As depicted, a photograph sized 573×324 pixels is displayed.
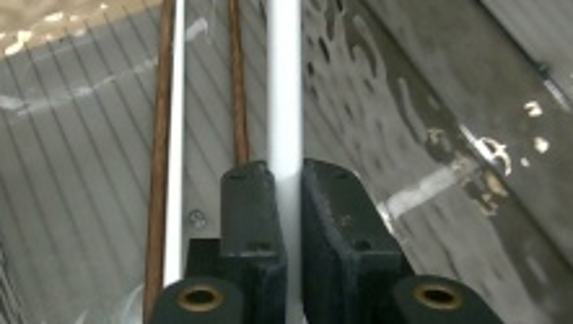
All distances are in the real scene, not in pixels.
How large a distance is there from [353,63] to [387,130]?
2.9 centimetres

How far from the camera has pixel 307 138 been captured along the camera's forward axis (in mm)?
254

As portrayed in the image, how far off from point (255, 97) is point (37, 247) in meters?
0.12

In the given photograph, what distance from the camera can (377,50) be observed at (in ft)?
0.66

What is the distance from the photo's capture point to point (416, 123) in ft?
0.66

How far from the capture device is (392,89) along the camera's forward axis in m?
0.20

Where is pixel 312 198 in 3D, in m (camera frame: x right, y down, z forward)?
(0.004, 0.006, 0.095)

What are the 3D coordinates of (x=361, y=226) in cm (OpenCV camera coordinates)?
(1.1, 1.0, 8.5)

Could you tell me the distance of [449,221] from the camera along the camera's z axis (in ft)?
0.67

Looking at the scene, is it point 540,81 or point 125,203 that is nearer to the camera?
point 540,81

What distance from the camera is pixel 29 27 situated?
0.26 metres

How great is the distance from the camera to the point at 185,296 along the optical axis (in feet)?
0.23

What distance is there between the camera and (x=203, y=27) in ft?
0.90

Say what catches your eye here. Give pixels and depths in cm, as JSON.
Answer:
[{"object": "chopstick", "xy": [283, 14], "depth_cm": 10.4}]

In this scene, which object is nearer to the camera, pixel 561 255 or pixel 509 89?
pixel 561 255

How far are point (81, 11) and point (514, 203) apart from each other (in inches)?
8.34

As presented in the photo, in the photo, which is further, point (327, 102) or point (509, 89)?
point (327, 102)
